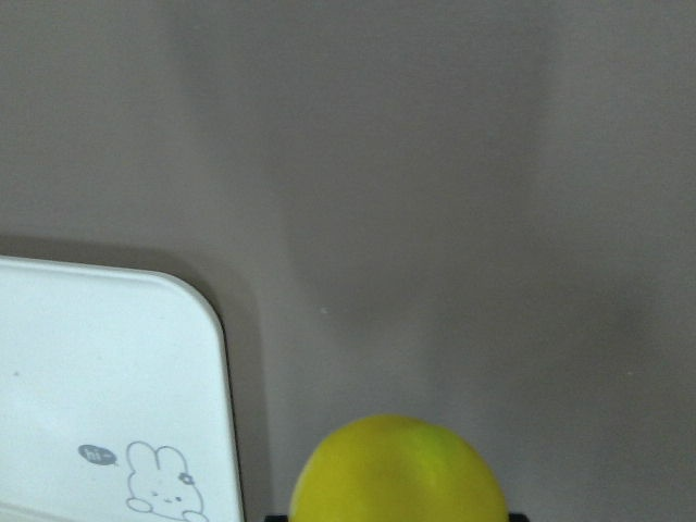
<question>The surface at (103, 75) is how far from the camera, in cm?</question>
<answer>Its depth is about 22.9 cm.</answer>
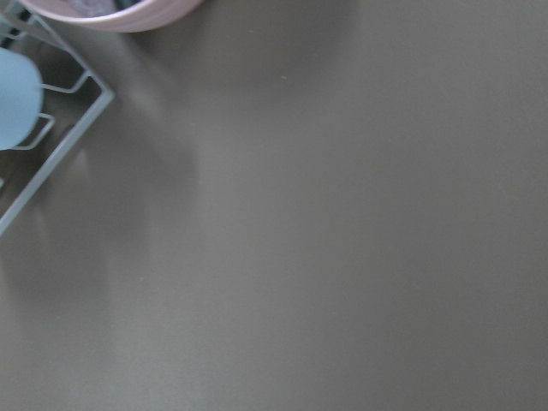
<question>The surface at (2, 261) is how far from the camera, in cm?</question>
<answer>Its depth is about 40.9 cm.</answer>
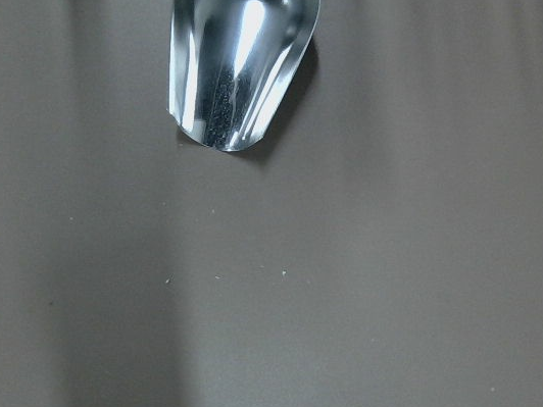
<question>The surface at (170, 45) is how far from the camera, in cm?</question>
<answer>Its depth is about 32.4 cm.</answer>
